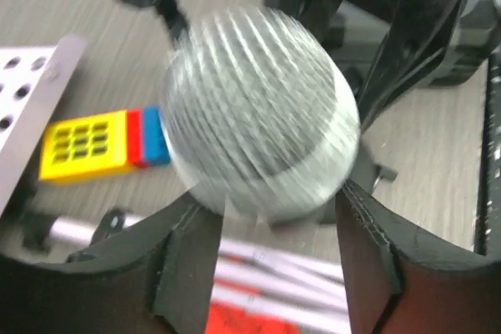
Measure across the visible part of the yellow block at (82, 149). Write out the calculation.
Physical size ~ 9.8 cm
Endpoints: (41, 156), (126, 142)
Size in the image = sqrt((126 - 41)**2 + (156 - 142)**2) = 86 px
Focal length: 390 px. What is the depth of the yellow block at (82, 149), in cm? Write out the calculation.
Distance from the camera = focal length * physical size / size in the image = 390 * 9.8 / 86 = 44.4 cm
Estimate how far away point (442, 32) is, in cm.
19.1
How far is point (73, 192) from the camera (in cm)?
45.3
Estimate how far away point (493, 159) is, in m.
0.436
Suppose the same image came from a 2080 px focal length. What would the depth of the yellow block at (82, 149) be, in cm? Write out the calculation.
Distance from the camera = focal length * physical size / size in the image = 2080 * 9.8 / 86 = 237.0 cm
